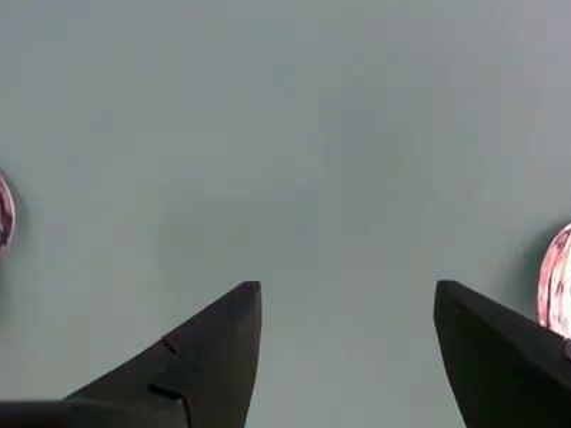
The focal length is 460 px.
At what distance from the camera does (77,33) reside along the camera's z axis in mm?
186

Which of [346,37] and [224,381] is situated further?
[346,37]

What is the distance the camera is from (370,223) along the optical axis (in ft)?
0.632

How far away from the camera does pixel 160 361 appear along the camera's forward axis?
0.068 metres

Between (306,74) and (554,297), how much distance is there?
0.136 metres

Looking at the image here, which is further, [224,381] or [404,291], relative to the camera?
[404,291]

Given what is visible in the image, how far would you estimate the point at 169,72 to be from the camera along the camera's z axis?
0.188 metres

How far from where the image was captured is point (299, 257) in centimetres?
19.4

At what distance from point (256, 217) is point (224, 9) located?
0.083 meters

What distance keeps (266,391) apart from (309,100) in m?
0.123

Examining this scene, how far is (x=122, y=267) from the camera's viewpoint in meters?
0.194

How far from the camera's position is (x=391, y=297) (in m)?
0.195

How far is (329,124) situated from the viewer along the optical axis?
0.190 m

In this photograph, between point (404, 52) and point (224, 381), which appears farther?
point (404, 52)

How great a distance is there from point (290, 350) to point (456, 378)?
11.1cm

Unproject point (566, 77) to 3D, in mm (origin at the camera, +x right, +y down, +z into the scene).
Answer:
(117, -57, 188)

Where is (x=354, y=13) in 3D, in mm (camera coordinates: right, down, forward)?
(28, -80, 186)

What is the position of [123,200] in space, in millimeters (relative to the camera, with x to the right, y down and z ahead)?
(-65, -5, 192)

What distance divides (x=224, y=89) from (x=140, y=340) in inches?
4.27

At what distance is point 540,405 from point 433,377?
0.141m

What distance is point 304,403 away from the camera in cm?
19.8
